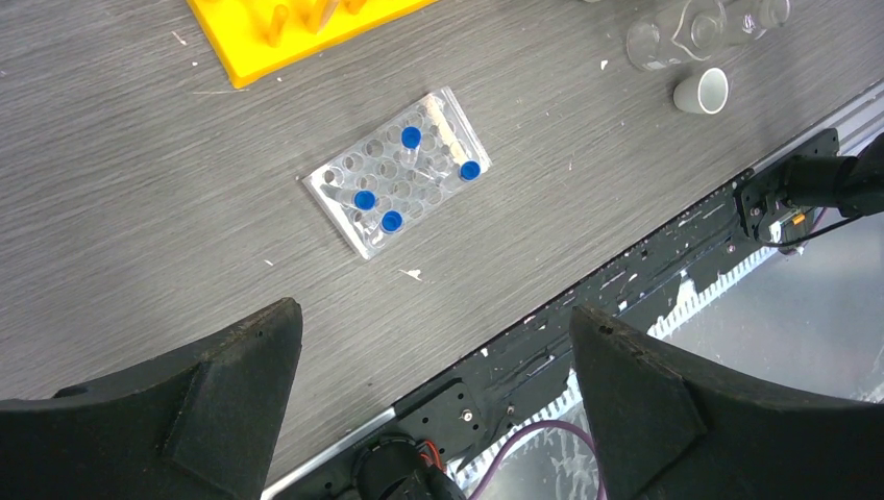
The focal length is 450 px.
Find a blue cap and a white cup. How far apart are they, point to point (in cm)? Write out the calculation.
Blue cap: pixel (410, 134), depth ≈ 29.8 cm
White cup: pixel (701, 93), depth ≈ 45.6 cm
Gap in the image plane ≈ 29.8 cm
Depth gap = 45.6 - 29.8 = 15.8 cm
Total distance = √(gap in the image plane² + depth gap²) = √(29.8² + 15.8²) = 33.7 cm
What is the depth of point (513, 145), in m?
0.419
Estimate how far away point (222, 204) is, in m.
0.330
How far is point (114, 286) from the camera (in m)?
0.311
